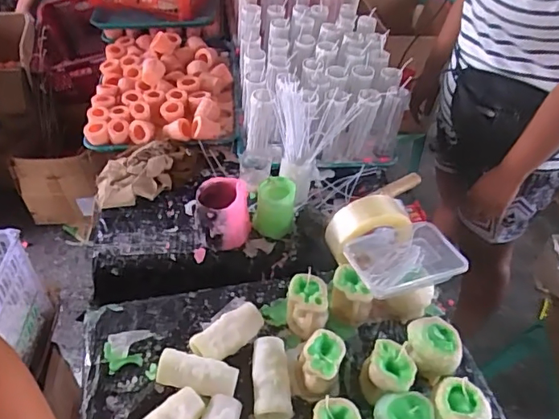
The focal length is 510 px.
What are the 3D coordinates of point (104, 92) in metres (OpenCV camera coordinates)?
(-0.399, -0.268, 1.132)

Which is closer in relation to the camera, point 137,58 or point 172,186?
point 172,186

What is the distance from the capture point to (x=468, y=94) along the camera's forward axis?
1136mm

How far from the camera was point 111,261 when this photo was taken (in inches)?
34.85

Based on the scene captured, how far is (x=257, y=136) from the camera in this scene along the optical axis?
1027mm

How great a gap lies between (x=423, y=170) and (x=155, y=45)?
1367 millimetres

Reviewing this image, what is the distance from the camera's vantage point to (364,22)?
4.039 ft

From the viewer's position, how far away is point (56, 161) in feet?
4.984

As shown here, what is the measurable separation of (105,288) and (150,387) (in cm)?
23.9

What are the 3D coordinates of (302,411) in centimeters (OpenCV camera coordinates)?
(3.2, 28.7, 73.1)

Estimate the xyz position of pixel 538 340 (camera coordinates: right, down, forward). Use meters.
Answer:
(0.613, 0.313, 1.292)

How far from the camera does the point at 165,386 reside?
2.370 ft

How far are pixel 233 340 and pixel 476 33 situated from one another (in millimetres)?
778

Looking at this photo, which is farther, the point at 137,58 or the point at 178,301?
the point at 137,58

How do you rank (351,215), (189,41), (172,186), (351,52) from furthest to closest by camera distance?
(189,41)
(351,52)
(172,186)
(351,215)

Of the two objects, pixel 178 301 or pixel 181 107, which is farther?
pixel 181 107

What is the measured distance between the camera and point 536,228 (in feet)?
6.270

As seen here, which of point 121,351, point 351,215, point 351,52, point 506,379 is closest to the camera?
point 121,351

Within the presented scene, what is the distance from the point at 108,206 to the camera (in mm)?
972

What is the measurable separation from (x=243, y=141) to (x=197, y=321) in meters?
0.438

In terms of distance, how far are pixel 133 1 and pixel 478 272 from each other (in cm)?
111.8

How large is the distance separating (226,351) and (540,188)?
0.774m

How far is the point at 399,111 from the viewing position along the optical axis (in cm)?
104.7
